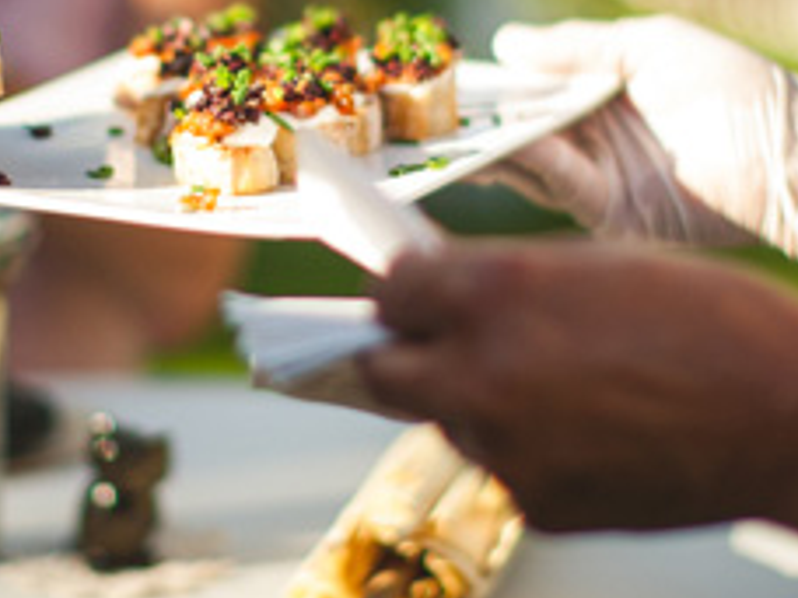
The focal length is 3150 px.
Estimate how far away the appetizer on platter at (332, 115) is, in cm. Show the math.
Endpoints: (294, 49), (294, 184)
Real size: about 5.0 cm
Apparent size = 184 - 49 = 135 px
Distance from the camera = focal length * real size / apparent size = 3150 * 5.0 / 135 = 116.7 cm
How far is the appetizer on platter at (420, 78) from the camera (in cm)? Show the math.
Endpoints: (414, 14), (414, 144)
Real size: about 5.0 cm
Apparent size = 144 - 14 = 130 px
Distance from the camera = focal length * real size / apparent size = 3150 * 5.0 / 130 = 121.2 cm
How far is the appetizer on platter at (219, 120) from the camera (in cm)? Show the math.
Endpoints: (226, 60), (226, 198)
Real size: about 4.8 cm
Apparent size = 198 - 60 = 138 px
Distance from the camera = focal length * real size / apparent size = 3150 * 4.8 / 138 = 109.6 cm
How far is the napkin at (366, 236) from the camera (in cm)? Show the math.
Endpoints: (318, 131), (261, 388)
Real size: about 7.8 cm
Apparent size = sqrt((318 - 261)^2 + (388 - 131)^2) = 263 px
Distance from the camera = focal length * real size / apparent size = 3150 * 7.8 / 263 = 93.4 cm
